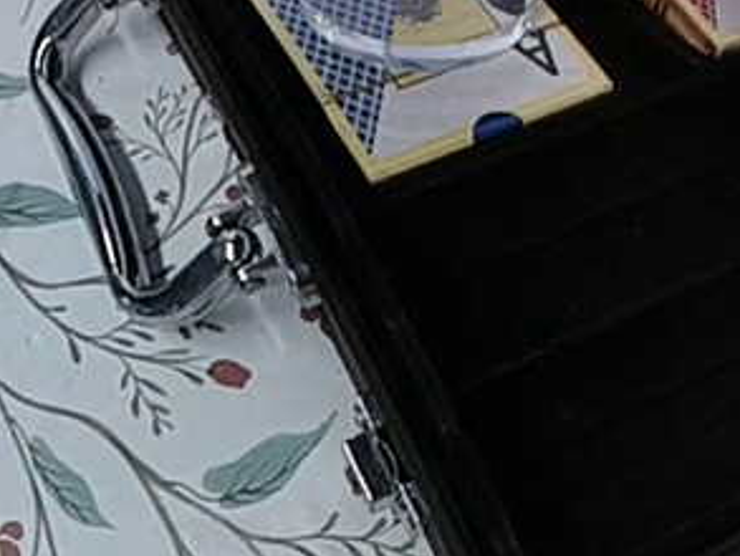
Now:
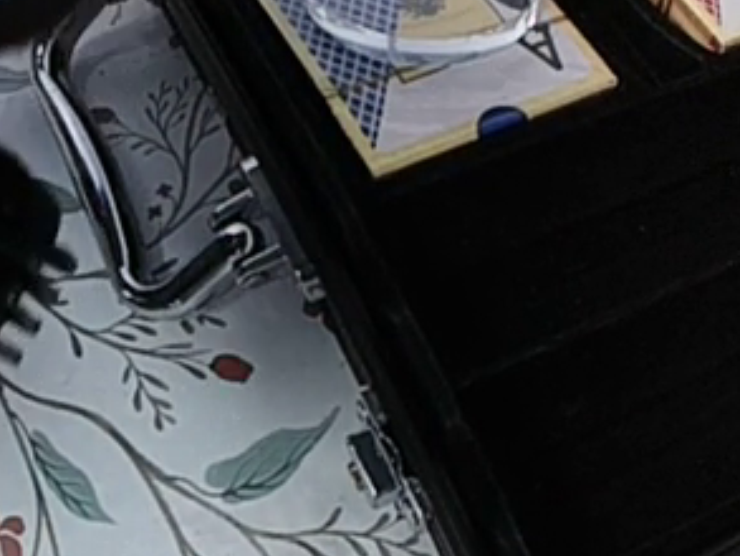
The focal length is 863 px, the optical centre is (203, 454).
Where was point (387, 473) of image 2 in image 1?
[384, 478]
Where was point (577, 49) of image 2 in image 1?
[572, 54]
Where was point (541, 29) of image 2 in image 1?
[537, 34]
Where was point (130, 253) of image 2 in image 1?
[128, 260]
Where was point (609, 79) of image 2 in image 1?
[605, 84]
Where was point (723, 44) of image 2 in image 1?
[719, 48]
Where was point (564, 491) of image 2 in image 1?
[560, 495]
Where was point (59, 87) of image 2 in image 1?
[57, 93]
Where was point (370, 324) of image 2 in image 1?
[365, 330]
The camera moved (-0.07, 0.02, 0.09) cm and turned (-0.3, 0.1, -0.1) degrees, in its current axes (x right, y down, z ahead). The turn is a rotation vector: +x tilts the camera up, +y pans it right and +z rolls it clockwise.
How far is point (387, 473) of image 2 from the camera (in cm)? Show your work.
Same point in image 1: (384, 478)
Lens distortion: small
With the camera's turn undone = (384, 478) rotated by (0.3, -0.1, 0.1) degrees = (382, 474)
Disparity in x = 382 - 387 = -5 px, too small to triangulate
Estimated depth: about 15.4 cm
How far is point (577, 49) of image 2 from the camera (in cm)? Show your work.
Same point in image 1: (572, 54)
Lens distortion: too large to triangulate
Estimated depth: about 17.0 cm
